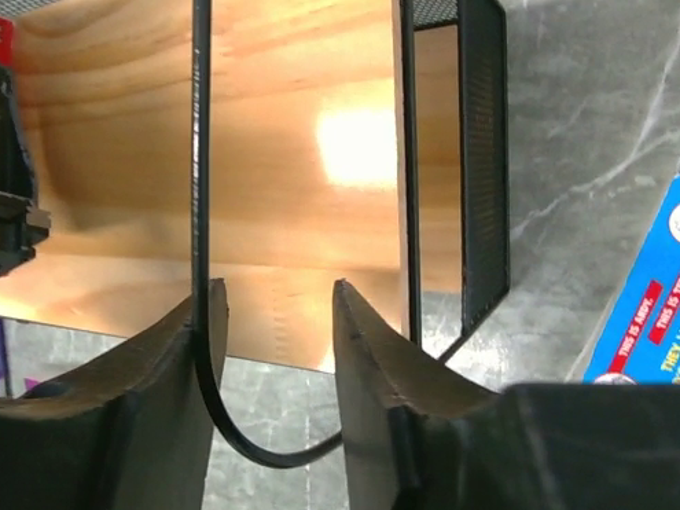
the blue book seen at (664, 333) forward separation from the jaw tips along the gripper's pointing direction (centimeters) ... 4.4
the blue book seen at (664, 333) lateral side relative to the gripper ... right
